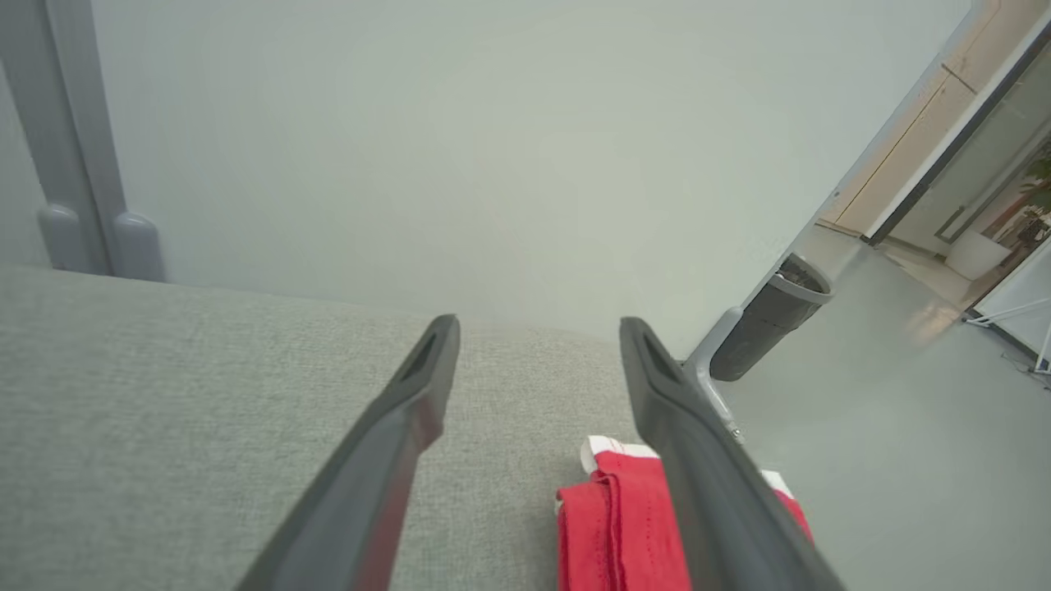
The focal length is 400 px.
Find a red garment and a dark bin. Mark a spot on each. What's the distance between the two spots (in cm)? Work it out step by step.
Red garment: pixel (612, 525), depth ≈ 16.2 cm
Dark bin: pixel (768, 328), depth ≈ 91.2 cm
Offset in the image plane ≈ 52.1 cm
Depth offset = 91.2 - 16.2 = 75.0 cm
Distance = √(offset in the image plane² + depth offset²) = √(52.1² + 75.0²) = 91.3 cm
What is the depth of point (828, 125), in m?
0.565
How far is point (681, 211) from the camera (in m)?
0.606
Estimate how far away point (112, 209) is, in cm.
43.4
